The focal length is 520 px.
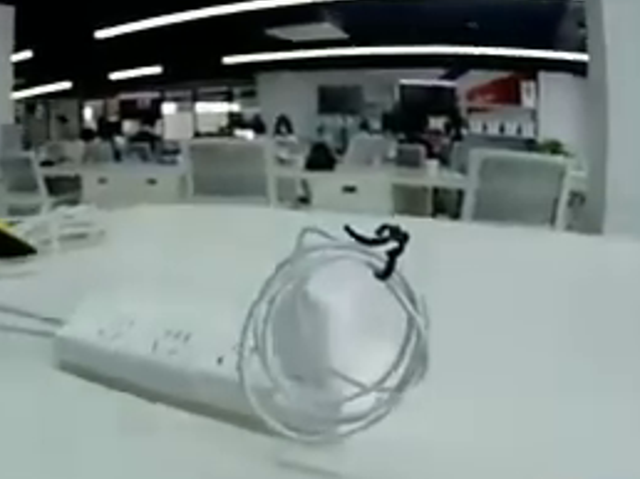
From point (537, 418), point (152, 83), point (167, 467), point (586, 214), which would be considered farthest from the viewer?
point (152, 83)

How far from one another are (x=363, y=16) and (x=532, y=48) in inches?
71.27

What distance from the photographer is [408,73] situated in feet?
17.743

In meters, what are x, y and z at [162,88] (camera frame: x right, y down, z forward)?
(-1.584, -1.594, 5.111)

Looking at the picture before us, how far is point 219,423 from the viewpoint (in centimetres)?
27.8

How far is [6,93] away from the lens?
14.322 ft

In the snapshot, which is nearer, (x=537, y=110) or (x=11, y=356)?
(x=11, y=356)

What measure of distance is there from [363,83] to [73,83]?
10.267 ft

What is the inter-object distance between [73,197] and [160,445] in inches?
129.84

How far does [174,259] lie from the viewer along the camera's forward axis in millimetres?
628

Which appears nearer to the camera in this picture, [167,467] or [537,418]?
[167,467]

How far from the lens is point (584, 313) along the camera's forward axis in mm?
482

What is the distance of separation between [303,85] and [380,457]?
547.7 cm

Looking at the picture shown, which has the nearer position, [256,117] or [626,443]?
[626,443]

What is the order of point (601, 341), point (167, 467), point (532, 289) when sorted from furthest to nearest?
point (532, 289) > point (601, 341) > point (167, 467)

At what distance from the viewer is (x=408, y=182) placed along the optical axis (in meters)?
2.467

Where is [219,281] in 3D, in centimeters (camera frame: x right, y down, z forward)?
(-10.2, 4.3, 52.9)

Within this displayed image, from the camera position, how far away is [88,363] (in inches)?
12.10

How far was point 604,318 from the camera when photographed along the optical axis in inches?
18.61

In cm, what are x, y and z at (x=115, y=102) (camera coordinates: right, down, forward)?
(-209.6, -146.8, 507.8)

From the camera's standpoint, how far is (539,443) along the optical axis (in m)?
0.272

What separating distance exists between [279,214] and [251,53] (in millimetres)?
4638

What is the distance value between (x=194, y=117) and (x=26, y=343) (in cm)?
506.2
